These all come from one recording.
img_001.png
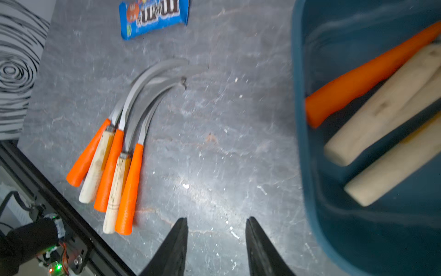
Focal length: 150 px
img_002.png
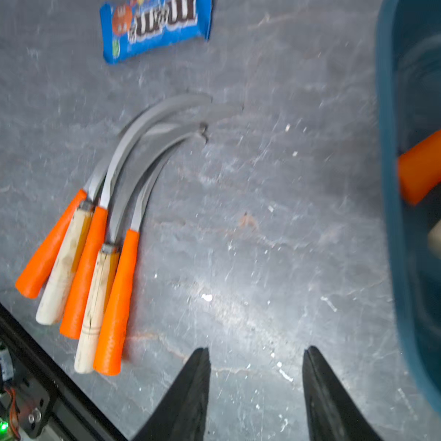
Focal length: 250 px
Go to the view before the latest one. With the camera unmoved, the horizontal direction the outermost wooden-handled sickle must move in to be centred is right.
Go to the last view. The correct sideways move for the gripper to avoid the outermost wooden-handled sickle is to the right.
